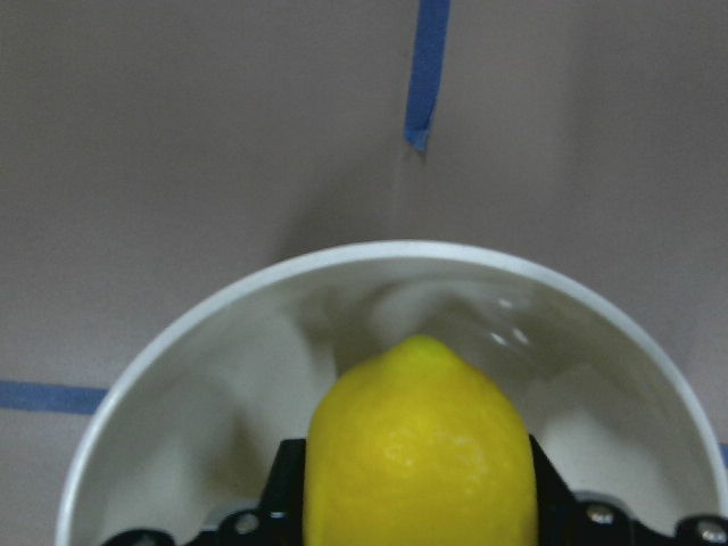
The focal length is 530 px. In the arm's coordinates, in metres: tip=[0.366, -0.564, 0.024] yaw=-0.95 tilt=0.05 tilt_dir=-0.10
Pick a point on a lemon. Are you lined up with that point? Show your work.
Lemon: at (419, 455)
Spot straight below the gripper: (405, 463)
Offset right in the image ~ 0.000 m
Offset up in the image ~ 0.019 m
Image right, in the arm's axes = (cos(yaw), sin(yaw)) = (cos(-0.95), sin(-0.95)) = (0.582, -0.813)
Image up, in the arm's axes = (-sin(yaw), cos(yaw)) = (0.813, 0.582)
Move = offset right * image right + offset up * image up = 0.000 * (0.582, -0.813) + 0.019 * (0.813, 0.582) = (0.015, 0.011) m
New position = tip + move = (0.366, -0.564) + (0.015, 0.011) = (0.381, -0.553) m
Length of the move = sqrt(0.015**2 + 0.011**2) = 0.019 m
Lined up (within 0.02 m)? 0.019 < 0.02, so yes
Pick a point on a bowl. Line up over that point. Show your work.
Bowl: at (375, 255)
Spot straight below the gripper: (405, 463)
Offset right in the image ~ -0.008 m
Offset up in the image ~ 0.063 m
Image right, in the arm's axes = (cos(yaw), sin(yaw)) = (cos(-0.95), sin(-0.95)) = (0.582, -0.813)
Image up, in the arm's axes = (-sin(yaw), cos(yaw)) = (0.813, 0.582)
Move = offset right * image right + offset up * image up = -0.008 * (0.582, -0.813) + 0.063 * (0.813, 0.582) = (0.047, 0.043) m
New position = tip + move = (0.366, -0.564) + (0.047, 0.043) = (0.413, -0.521) m
Length of the move = sqrt(0.047**2 + 0.043**2) = 0.064 m
Already lined up (within 0.02 m)? 0.064 >= 0.02, so no
